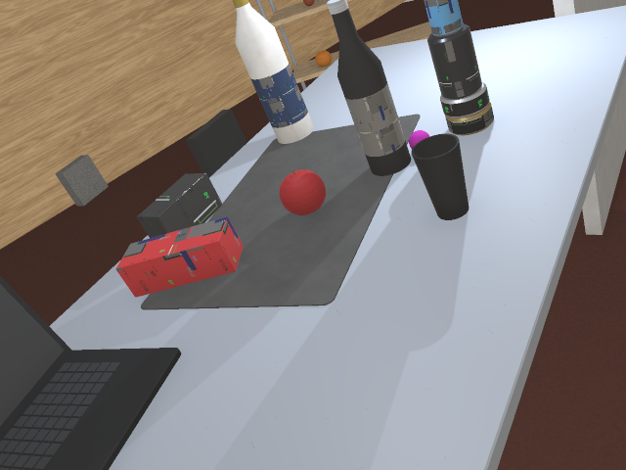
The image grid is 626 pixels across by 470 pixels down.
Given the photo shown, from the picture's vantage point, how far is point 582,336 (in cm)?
173.7

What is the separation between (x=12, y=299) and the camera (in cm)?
88.5

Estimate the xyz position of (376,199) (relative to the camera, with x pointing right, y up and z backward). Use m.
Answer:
(0.106, 0.060, -1.000)

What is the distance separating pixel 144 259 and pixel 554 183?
0.646 metres

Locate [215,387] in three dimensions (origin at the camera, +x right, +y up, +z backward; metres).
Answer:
(-0.123, -0.193, -0.769)

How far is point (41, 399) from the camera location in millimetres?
865

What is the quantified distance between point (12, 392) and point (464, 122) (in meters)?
0.827

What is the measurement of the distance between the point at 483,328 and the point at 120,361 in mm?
511

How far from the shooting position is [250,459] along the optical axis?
653 mm

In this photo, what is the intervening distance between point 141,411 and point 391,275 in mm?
369

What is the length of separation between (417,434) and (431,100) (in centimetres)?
82.9

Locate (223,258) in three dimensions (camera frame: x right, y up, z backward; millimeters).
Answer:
(-141, -36, -960)

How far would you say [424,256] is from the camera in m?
0.830

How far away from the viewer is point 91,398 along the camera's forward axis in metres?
0.824

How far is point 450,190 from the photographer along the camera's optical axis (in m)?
0.843

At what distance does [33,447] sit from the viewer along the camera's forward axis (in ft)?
2.572

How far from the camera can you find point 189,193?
1.127m
